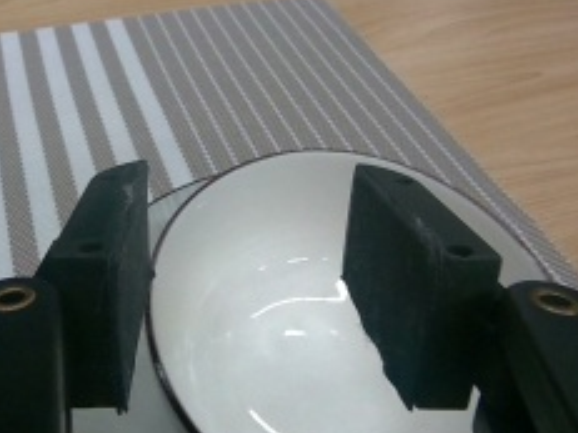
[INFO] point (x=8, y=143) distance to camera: 26.1 centimetres.
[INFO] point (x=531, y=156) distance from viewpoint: 32.4 centimetres.
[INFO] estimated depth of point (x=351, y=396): 19.9 centimetres.
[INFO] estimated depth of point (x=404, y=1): 42.1 centimetres.
